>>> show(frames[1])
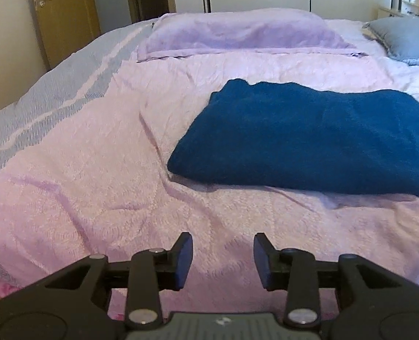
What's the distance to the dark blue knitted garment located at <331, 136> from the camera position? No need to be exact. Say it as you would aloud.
Three hundred seventeen millimetres.
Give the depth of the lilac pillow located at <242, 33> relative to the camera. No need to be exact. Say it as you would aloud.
Seven hundred forty-four millimetres.
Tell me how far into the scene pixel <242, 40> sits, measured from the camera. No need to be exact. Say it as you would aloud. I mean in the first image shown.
Seven hundred fifty millimetres.
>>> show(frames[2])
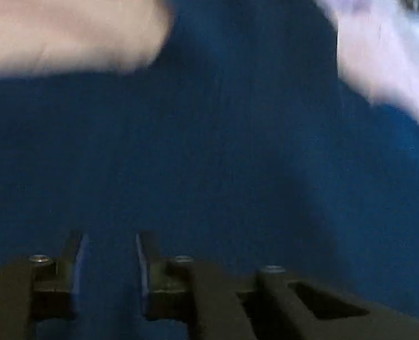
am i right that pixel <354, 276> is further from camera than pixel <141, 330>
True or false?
True.
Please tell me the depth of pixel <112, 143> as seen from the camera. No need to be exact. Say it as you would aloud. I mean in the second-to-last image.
Four hundred twelve millimetres.
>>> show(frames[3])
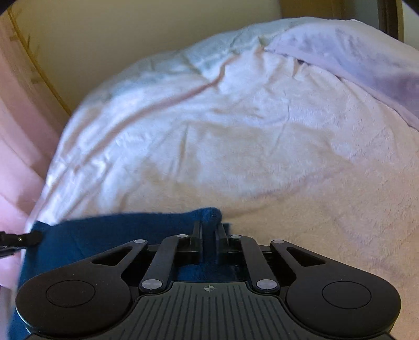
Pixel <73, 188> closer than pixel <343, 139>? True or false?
False.
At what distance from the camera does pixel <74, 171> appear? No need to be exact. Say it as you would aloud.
Two hundred seventy-nine millimetres.
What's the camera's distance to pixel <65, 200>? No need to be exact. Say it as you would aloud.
Two hundred forty-one millimetres.
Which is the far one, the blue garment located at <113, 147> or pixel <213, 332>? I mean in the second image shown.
The blue garment located at <113, 147>.
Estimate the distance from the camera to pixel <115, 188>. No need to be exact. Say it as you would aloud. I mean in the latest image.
Two hundred forty-five millimetres.
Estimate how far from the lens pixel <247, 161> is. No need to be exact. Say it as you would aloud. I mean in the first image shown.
Two hundred ninety-four millimetres.
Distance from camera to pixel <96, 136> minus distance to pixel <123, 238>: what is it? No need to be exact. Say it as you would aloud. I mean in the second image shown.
Thirty-one millimetres.
